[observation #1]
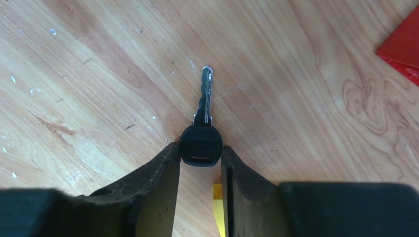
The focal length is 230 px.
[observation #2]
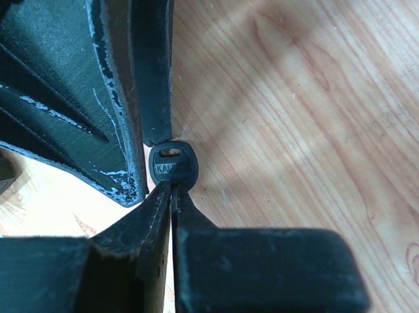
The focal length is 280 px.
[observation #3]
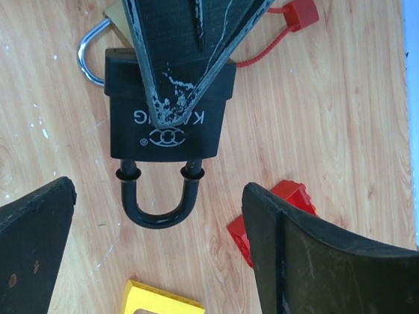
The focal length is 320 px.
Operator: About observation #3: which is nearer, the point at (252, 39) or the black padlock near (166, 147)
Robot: the black padlock near (166, 147)
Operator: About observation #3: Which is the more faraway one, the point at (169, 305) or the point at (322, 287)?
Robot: the point at (169, 305)
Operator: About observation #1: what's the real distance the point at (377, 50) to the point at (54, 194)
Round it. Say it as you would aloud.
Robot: fifteen centimetres
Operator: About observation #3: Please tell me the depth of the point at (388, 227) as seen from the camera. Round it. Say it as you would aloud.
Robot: fifty-two centimetres
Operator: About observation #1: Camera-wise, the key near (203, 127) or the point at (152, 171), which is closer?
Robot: the point at (152, 171)
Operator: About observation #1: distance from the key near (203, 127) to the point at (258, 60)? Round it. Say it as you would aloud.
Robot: five centimetres
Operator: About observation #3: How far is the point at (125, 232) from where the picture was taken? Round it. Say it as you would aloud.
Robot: thirty-three centimetres
